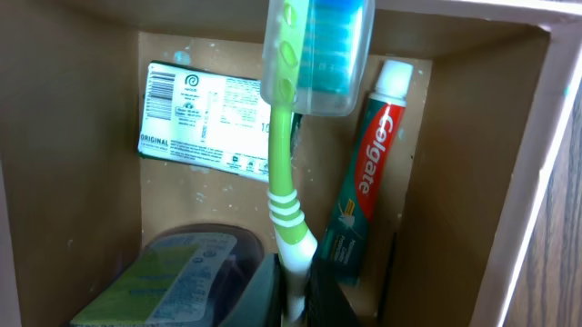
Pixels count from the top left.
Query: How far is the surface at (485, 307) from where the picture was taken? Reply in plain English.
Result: About 106 mm.
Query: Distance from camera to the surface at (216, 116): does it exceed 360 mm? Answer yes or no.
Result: No.
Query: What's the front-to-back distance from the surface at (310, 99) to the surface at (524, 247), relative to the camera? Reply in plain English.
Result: That's about 24 mm.
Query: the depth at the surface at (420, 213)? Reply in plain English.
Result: I'd estimate 169 mm.
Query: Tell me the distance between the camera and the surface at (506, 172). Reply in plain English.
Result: Estimated at 100 mm.
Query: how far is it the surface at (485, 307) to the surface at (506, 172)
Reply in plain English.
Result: Close to 50 mm.
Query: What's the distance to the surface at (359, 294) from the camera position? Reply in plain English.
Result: The depth is 213 mm.
